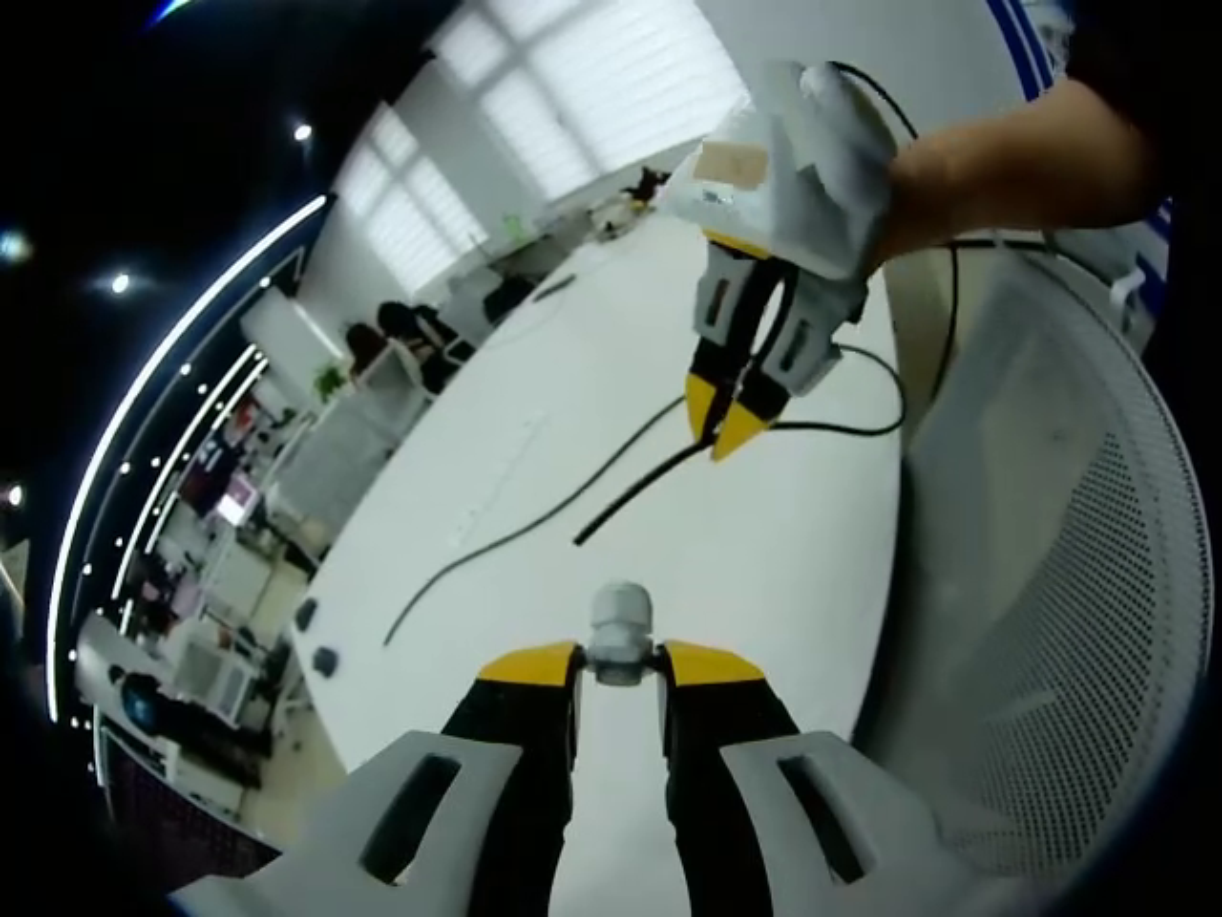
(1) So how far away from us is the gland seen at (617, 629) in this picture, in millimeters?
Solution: 110 millimeters
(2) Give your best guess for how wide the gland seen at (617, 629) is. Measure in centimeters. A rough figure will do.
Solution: 2 centimeters
